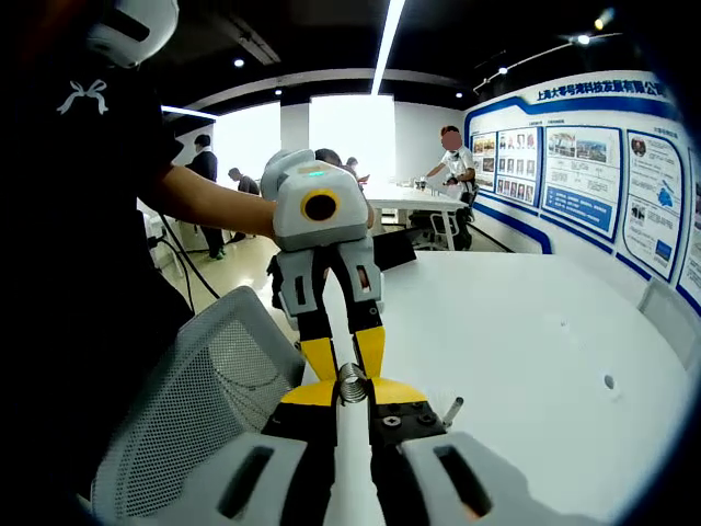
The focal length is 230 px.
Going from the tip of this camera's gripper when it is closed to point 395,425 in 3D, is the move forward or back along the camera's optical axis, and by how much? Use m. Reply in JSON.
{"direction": "back", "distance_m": 0.062}

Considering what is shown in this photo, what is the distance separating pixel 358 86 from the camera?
11.414 feet

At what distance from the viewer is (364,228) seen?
19.1 cm

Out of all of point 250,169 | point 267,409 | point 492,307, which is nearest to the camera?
point 267,409

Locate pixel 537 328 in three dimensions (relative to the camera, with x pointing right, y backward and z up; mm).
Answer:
(415, -393, -129)

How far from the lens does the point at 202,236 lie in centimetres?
318.8

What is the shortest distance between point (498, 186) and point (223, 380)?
156.20 inches

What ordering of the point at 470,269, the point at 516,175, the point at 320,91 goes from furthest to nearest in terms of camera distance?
1. the point at 320,91
2. the point at 516,175
3. the point at 470,269

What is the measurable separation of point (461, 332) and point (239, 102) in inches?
219.66

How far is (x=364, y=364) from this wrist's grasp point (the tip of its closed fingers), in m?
0.018

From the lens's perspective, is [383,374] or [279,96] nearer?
[383,374]

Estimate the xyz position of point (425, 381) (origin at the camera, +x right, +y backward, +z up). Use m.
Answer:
(0.110, -0.317, -0.171)

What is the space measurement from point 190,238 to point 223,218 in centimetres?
390.6

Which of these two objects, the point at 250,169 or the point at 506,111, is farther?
the point at 250,169

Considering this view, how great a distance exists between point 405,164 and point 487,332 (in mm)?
4410

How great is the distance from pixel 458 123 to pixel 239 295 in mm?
5125

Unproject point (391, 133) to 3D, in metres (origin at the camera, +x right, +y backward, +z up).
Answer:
(0.723, -3.907, 2.701)

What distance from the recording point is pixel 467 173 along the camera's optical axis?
2.243m

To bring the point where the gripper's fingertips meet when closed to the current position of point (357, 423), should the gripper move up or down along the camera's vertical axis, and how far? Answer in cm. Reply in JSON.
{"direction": "down", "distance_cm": 13.9}

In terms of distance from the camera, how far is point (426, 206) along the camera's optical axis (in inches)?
81.63

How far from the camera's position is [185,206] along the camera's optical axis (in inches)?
10.64

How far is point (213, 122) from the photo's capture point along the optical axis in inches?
145.02

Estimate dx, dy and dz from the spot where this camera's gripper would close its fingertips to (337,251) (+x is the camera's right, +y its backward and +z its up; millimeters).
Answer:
(-18, -70, 79)

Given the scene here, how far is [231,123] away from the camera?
378.5 cm

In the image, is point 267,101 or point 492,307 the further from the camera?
point 267,101

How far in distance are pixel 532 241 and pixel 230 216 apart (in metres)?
3.213

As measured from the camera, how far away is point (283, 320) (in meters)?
1.704
